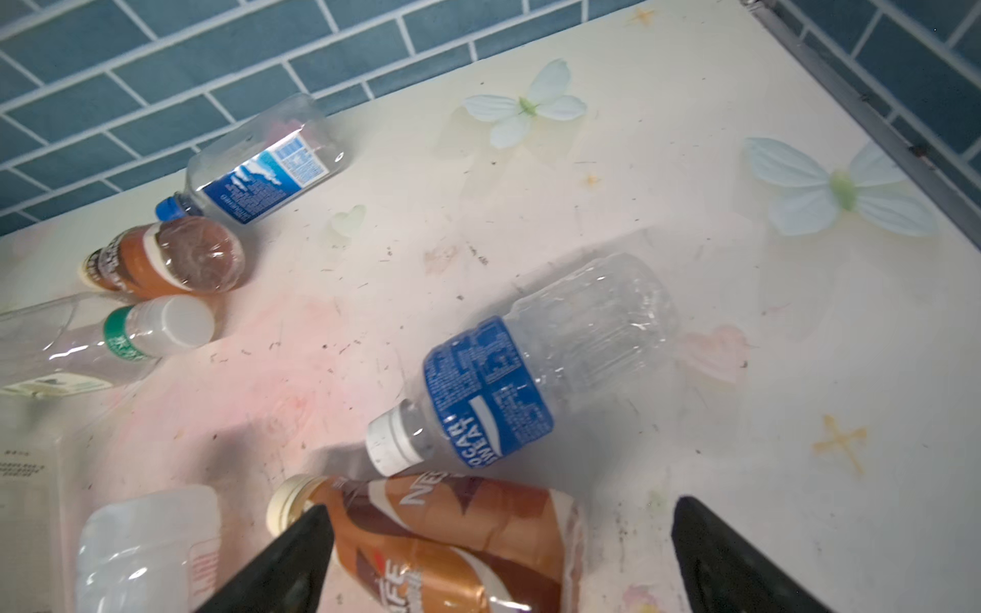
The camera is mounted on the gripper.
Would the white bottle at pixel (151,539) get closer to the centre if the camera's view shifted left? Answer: yes
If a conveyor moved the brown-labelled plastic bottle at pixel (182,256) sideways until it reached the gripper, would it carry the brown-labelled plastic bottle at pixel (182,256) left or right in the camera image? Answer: right
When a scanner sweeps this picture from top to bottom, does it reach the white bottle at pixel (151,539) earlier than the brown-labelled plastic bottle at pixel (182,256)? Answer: no
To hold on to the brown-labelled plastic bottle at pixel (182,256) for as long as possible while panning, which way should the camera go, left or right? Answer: left
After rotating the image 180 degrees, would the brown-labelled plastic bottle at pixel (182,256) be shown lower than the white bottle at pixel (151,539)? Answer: yes
